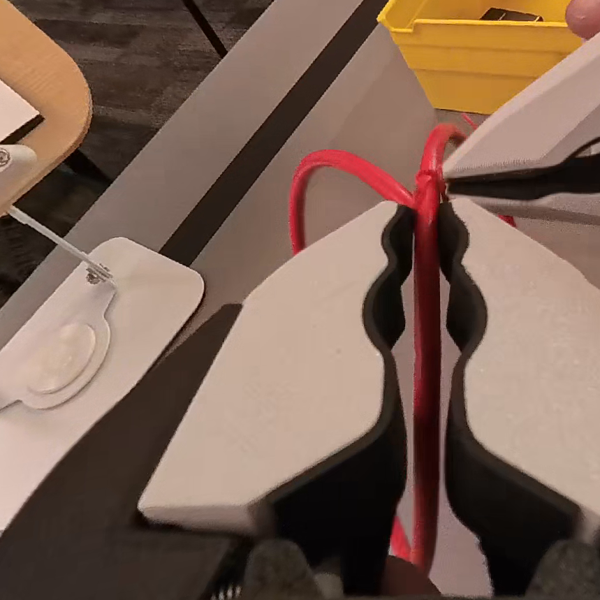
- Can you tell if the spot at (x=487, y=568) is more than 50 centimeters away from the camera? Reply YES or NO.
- NO
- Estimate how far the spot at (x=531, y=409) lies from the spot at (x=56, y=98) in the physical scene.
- 40.7 centimeters
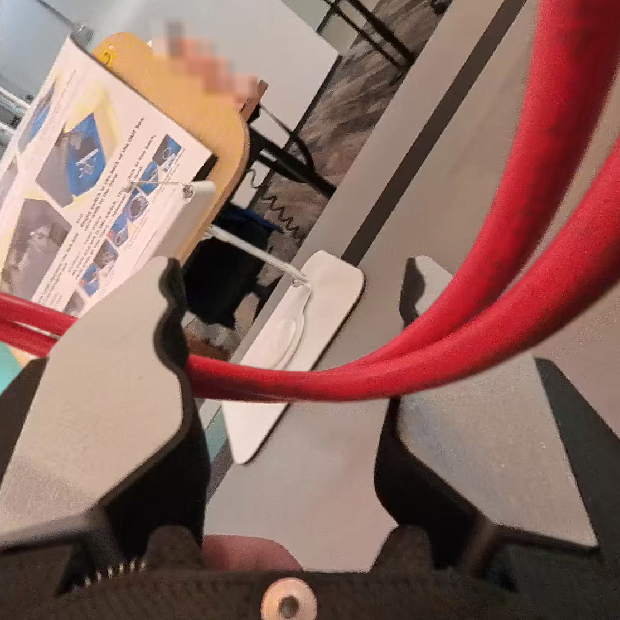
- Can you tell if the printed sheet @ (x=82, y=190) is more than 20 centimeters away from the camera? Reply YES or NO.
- YES
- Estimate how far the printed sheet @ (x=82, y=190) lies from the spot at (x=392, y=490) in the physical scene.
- 45.9 centimeters
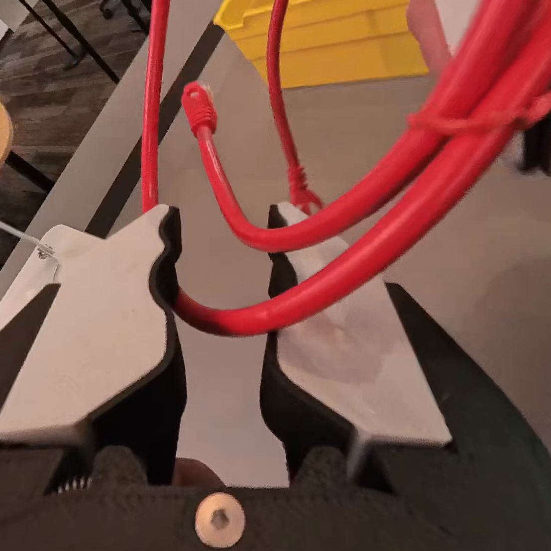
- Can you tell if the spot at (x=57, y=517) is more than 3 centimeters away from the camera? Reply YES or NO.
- YES
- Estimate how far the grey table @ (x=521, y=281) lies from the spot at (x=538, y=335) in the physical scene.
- 3.3 centimeters
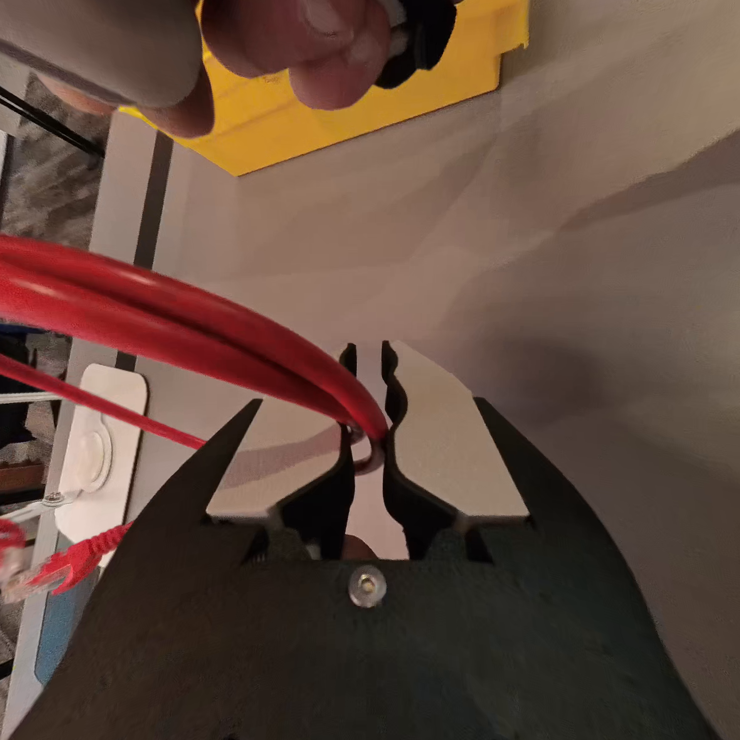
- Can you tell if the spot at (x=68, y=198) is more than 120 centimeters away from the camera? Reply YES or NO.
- YES
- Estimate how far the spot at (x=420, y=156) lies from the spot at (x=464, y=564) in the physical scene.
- 27.2 centimeters
